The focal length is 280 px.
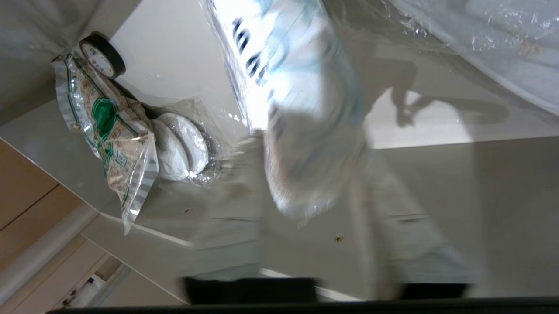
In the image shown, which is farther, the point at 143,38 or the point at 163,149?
the point at 163,149

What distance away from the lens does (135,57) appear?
370 mm

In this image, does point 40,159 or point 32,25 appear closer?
point 32,25

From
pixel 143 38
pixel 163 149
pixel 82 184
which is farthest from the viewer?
pixel 82 184

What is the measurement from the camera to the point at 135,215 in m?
0.489

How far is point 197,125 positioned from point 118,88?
165mm

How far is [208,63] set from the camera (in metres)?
0.303

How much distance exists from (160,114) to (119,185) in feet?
0.508

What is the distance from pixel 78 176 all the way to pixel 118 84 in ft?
0.976

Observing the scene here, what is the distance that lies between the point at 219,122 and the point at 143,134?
12.5 cm

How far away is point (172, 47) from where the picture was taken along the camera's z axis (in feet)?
1.035

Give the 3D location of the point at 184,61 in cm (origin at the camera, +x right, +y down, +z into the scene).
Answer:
(-11.4, -11.3, 32.5)

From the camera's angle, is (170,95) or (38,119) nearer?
(170,95)

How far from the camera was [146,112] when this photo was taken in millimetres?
465

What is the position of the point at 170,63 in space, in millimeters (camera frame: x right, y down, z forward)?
(-136, -117, 343)

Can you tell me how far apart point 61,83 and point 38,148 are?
0.184 metres

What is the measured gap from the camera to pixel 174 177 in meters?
0.496

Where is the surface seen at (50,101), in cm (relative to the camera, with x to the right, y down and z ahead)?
(-51.4, -12.8, 61.7)

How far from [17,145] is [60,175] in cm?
9.4

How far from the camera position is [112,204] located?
63.5cm

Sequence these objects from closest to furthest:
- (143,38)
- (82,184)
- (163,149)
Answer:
(143,38)
(163,149)
(82,184)

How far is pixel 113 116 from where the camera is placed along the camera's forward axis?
442mm

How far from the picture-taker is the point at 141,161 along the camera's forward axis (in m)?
0.454
